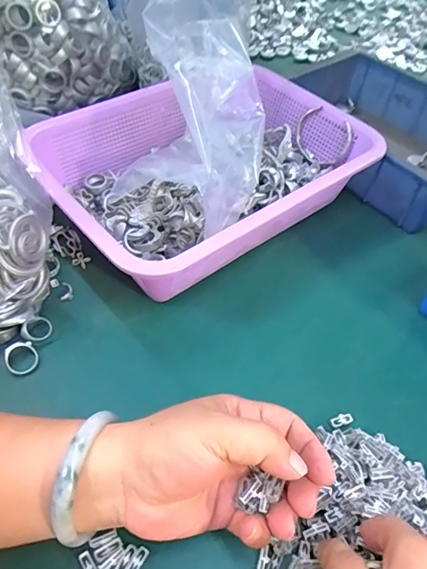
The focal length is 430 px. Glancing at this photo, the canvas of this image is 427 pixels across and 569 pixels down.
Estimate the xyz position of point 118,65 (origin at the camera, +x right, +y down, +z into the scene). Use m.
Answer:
(-0.117, -0.272, 0.534)

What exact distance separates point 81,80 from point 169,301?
304mm

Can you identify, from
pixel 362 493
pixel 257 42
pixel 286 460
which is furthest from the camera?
pixel 257 42

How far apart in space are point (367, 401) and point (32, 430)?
0.789 ft

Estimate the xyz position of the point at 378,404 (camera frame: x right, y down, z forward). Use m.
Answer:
(0.128, 0.093, 0.333)

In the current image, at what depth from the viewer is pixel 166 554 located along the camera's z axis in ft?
0.846

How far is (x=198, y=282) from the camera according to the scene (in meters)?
0.392

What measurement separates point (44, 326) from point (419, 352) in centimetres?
31.5

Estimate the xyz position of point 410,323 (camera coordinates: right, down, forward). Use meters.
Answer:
(0.176, 0.035, 0.384)

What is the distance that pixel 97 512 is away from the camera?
0.219m

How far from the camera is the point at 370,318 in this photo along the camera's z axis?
0.385 meters

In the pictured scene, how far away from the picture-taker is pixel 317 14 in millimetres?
800

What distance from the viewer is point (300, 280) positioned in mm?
405

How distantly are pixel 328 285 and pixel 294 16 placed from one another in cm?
62.2

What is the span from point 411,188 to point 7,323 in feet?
1.271

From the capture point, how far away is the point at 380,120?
1.928ft

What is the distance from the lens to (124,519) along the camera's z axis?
0.712ft

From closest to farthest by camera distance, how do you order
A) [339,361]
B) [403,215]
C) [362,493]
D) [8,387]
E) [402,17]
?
[362,493] < [8,387] < [339,361] < [403,215] < [402,17]

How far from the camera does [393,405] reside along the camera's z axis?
33.3 centimetres

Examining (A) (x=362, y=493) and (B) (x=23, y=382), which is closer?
(A) (x=362, y=493)

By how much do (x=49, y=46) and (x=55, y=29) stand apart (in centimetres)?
1.8

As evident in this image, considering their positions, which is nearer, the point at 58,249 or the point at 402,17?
the point at 58,249
